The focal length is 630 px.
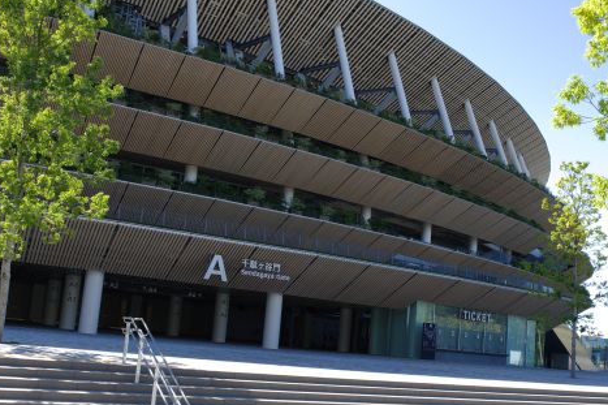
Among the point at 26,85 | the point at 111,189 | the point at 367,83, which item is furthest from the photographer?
the point at 367,83

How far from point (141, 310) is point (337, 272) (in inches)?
742

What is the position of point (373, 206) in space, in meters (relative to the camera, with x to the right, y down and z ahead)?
(3.71, 0.22, 33.88)

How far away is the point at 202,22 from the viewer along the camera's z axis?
3381 cm

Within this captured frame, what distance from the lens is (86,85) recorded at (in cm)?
1624

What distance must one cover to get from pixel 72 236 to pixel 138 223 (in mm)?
8000

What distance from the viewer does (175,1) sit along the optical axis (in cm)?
3274

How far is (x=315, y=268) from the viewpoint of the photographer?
93.3 ft

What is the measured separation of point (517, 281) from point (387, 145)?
36.1ft

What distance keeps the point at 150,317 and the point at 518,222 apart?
24927 mm

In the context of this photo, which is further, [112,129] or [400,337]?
[400,337]

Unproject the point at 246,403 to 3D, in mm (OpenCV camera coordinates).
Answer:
(-1093, 3826, 11918)

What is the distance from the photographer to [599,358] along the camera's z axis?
55.0 meters

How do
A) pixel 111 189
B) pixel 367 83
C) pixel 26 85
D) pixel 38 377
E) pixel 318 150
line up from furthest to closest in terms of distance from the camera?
pixel 367 83, pixel 318 150, pixel 111 189, pixel 26 85, pixel 38 377

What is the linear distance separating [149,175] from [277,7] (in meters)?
11.8

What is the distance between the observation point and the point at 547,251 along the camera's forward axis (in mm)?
32870

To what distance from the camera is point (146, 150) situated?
27.9m

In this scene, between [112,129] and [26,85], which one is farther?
[112,129]

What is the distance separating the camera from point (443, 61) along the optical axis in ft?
130

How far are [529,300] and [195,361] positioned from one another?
25959 millimetres

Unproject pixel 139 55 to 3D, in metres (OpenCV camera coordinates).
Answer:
(-6.69, -5.99, 26.24)

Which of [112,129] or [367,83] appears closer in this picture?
[112,129]

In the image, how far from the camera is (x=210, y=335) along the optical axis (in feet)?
144
